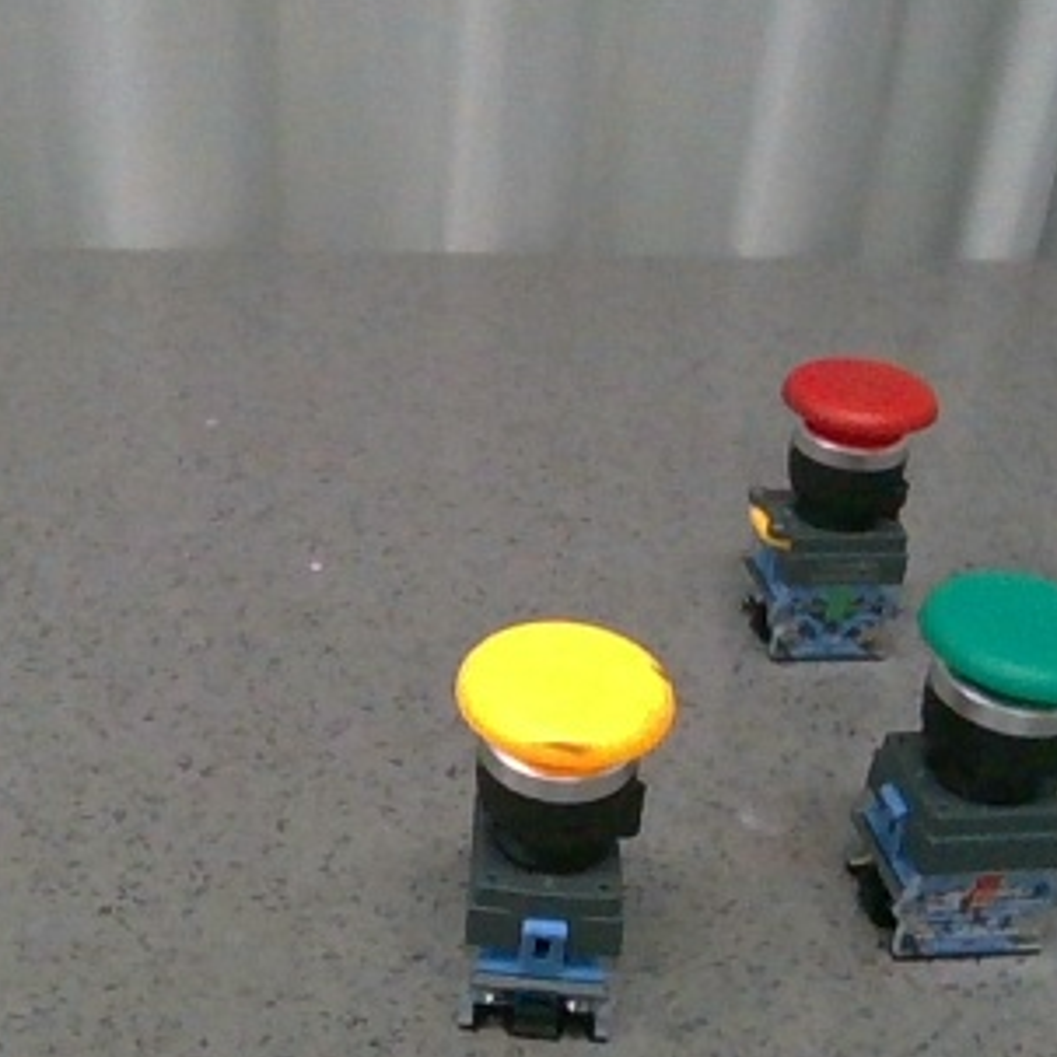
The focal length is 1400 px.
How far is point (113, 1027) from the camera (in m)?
0.27
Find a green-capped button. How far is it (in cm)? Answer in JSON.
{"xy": [1027, 638], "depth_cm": 26.0}
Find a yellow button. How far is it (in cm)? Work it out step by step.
Pixel: (551, 691)
Edge pixels: (473, 650), (655, 741)
Span in pixels = sqrt((655 - 473)^2 + (741 - 650)^2) = 203 px
Physical span: about 3.7 cm
Depth = focal length * physical span / span in pixels = 1400 * 3.7 / 203 = 25.5 cm
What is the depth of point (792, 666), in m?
0.38
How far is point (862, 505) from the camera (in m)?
0.36
